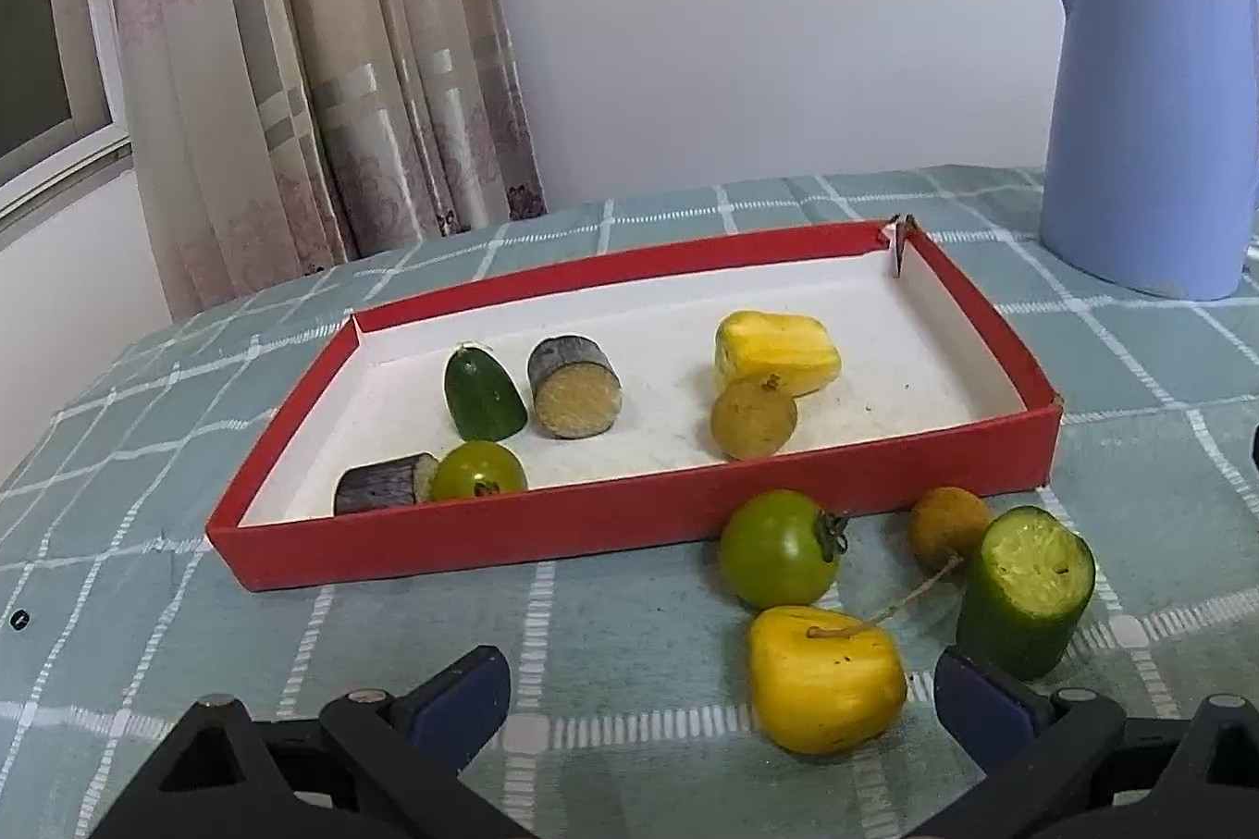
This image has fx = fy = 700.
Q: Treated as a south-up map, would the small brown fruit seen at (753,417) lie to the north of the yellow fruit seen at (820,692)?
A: No.
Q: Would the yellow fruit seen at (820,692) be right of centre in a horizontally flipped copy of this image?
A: No.
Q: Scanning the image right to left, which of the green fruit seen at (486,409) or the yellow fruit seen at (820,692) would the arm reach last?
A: The green fruit.
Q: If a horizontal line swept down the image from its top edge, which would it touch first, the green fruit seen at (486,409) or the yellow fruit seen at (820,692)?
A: The green fruit.
